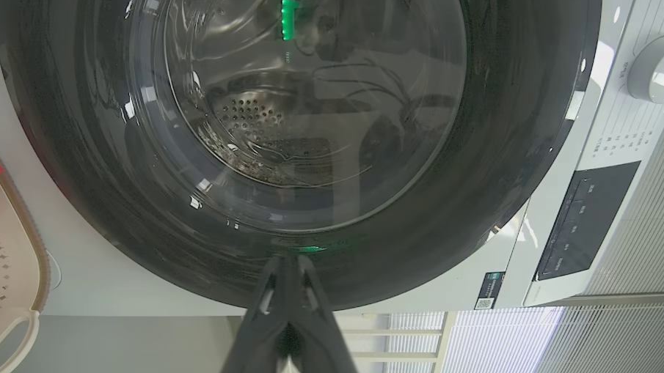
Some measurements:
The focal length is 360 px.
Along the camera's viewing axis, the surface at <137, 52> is 12.4in out.
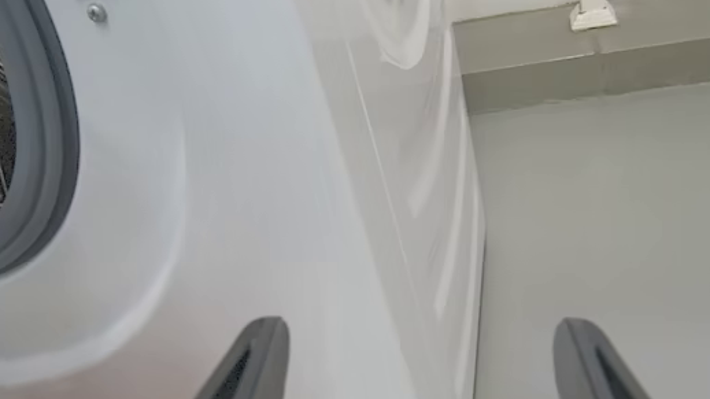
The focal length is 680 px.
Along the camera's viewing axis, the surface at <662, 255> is 28.9in out.
